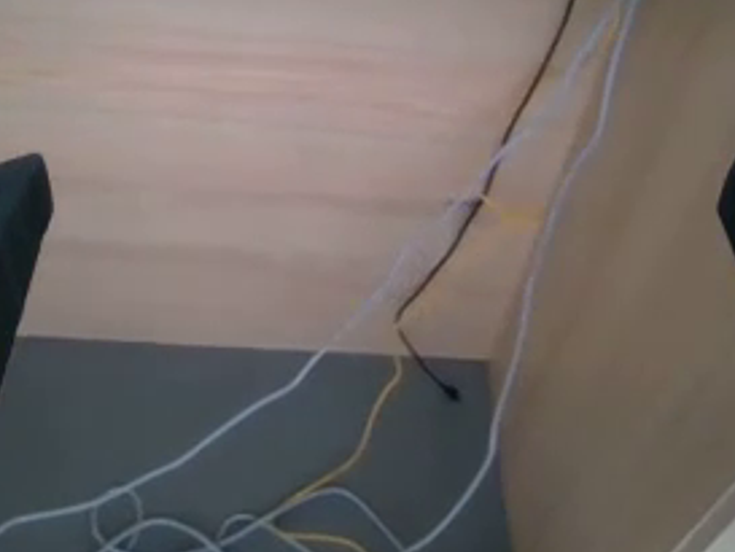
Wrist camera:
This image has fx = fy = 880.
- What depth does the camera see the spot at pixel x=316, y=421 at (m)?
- 1.246 metres
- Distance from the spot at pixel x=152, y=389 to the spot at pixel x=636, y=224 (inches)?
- 28.2 inches
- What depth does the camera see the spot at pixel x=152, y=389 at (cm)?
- 125.0 centimetres
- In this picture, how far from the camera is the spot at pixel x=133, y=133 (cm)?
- 99.6 centimetres
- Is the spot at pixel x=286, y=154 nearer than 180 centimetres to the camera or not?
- yes
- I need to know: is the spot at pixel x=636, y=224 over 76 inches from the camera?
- no
